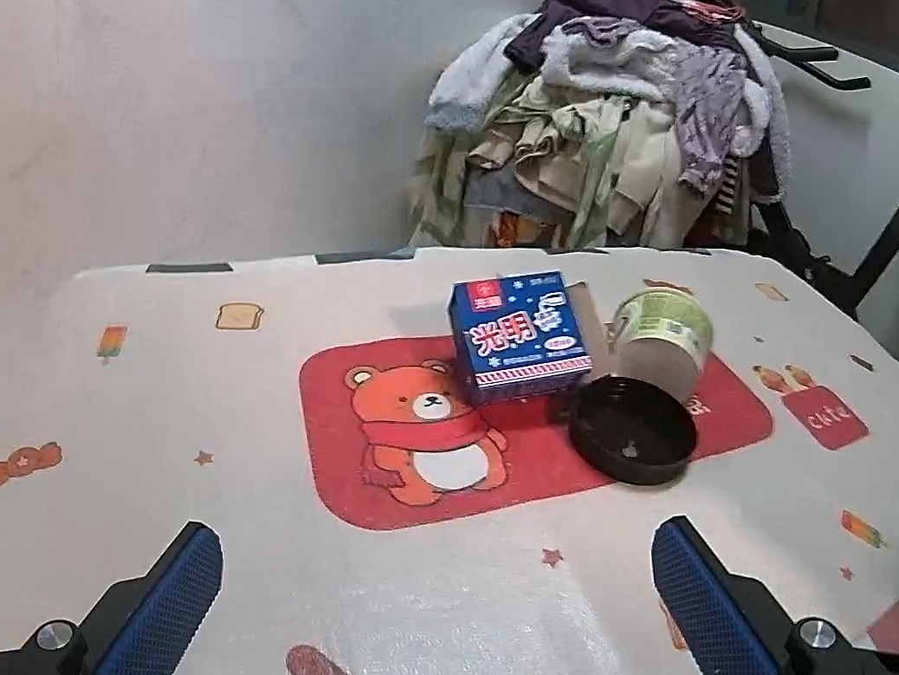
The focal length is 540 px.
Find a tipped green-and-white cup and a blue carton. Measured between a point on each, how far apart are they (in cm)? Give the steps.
Tipped green-and-white cup: pixel (664, 342), depth ~ 35.3 cm
Blue carton: pixel (520, 340), depth ~ 36.0 cm
Offset across the image ~ 10.5 cm
Depth offset = 36.0 - 35.3 = 0.7 cm
Distance = sqrt(offset across the image**2 + depth offset**2) = sqrt(10.5**2 + 0.7**2) = 10.5 cm
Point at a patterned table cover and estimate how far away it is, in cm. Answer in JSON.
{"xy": [455, 626], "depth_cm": 24.5}
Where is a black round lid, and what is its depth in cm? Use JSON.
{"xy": [632, 429], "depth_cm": 36.7}
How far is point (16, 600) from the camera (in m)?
0.21
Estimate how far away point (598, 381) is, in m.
0.38
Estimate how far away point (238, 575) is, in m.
0.25
